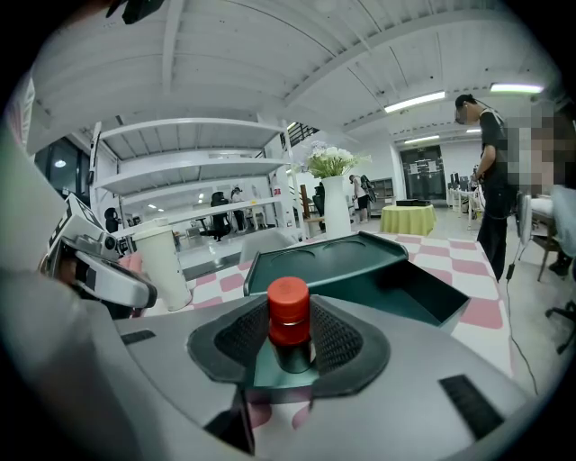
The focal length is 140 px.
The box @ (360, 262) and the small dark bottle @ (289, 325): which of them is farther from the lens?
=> box
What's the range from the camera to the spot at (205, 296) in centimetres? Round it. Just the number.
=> 27
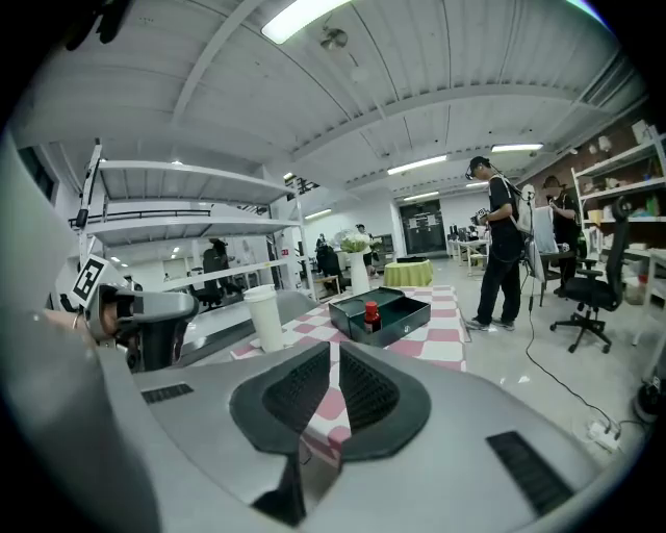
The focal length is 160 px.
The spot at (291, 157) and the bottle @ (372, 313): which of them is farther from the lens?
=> spot at (291, 157)
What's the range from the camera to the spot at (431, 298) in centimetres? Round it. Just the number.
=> 61
